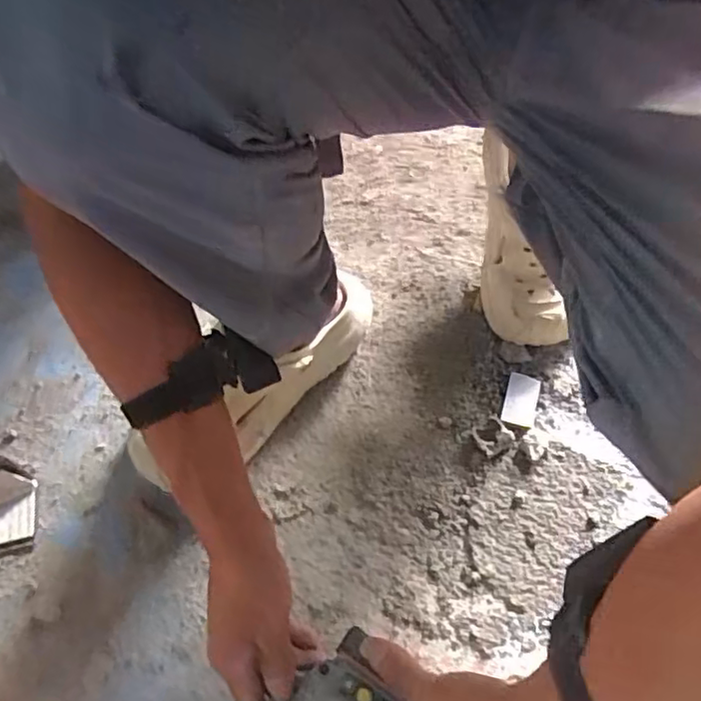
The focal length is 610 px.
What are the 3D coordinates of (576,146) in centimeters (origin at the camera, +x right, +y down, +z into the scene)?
(11.5, -10.4, 31.2)

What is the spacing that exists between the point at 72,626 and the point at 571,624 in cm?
46.1

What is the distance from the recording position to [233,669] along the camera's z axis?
44.4 centimetres

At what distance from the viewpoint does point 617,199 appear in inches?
11.63

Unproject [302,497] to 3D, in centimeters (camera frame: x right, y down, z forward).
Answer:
(-4.8, 14.7, 61.4)

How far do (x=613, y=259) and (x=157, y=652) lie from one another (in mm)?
496

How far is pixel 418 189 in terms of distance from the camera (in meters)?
0.838

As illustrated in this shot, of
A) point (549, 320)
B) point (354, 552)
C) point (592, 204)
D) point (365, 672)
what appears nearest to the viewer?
point (592, 204)

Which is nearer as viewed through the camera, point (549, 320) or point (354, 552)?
point (354, 552)

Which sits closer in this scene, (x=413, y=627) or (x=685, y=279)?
(x=685, y=279)

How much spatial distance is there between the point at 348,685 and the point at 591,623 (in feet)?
0.742

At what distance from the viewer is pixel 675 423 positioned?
0.852ft

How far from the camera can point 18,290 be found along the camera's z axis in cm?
72.8

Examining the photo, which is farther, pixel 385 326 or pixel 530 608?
pixel 385 326

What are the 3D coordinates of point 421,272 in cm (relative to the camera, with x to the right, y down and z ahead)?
(8.8, -9.6, 75.6)

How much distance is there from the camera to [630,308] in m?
0.293

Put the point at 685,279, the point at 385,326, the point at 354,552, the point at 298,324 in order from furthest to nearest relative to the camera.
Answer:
1. the point at 385,326
2. the point at 354,552
3. the point at 298,324
4. the point at 685,279

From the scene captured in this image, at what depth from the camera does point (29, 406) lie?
0.678 meters

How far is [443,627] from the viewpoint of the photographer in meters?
0.538

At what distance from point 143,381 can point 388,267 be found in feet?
1.341

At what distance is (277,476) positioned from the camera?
0.626 metres

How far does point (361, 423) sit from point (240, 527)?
0.231m

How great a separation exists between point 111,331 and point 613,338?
0.302m
